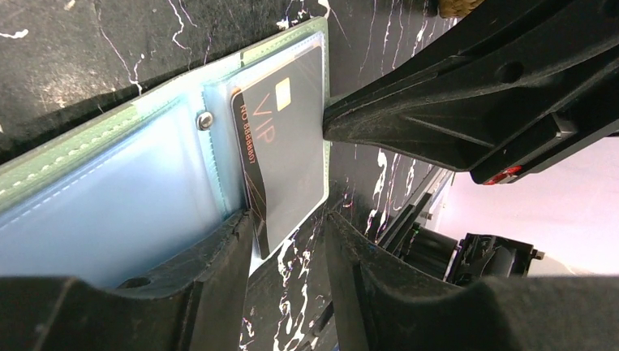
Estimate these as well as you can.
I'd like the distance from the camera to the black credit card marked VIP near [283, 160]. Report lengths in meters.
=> around 0.151 meters
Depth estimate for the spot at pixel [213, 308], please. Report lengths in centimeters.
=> around 7.8 centimeters
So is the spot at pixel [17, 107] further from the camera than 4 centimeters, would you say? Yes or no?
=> yes
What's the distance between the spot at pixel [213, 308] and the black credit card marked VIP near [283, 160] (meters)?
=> around 0.082 meters
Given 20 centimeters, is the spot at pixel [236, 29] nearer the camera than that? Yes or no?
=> yes
